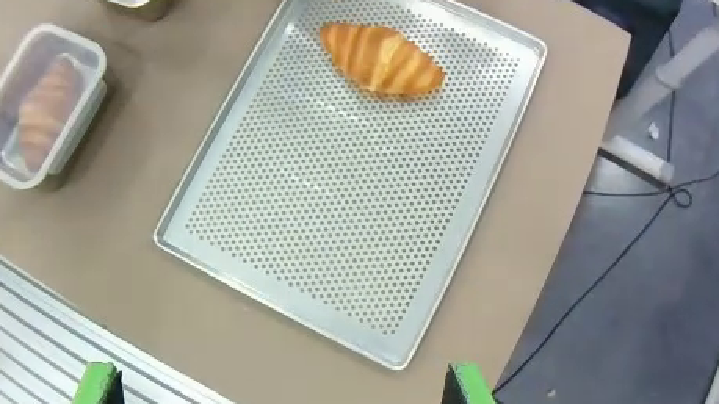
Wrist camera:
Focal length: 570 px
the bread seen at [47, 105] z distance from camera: 64.6 centimeters
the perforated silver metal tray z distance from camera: 60.8 centimeters
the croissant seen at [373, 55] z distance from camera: 58.2 centimeters
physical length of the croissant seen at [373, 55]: 11.7 centimeters
